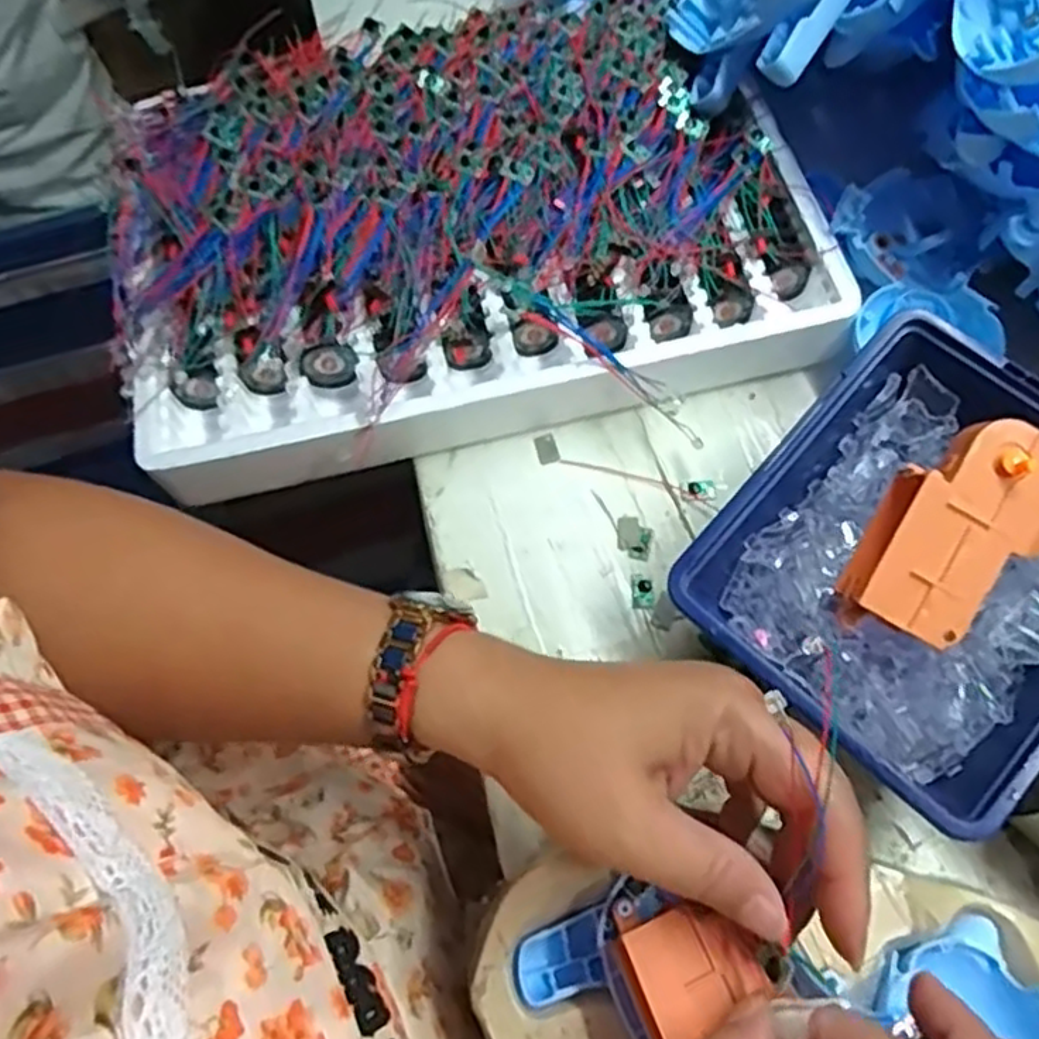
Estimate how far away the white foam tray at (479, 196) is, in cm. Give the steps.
Opposite edges: (115, 304), (792, 153)
Actual size ~ 36.0 cm
Apparent size = sqrt((792 - 115)**2 + (304 - 153)**2) = 694 px
Focal length ~ 840 px
Distance from the camera = focal length * actual size / apparent size = 840 * 36.0 / 694 = 43.6 cm
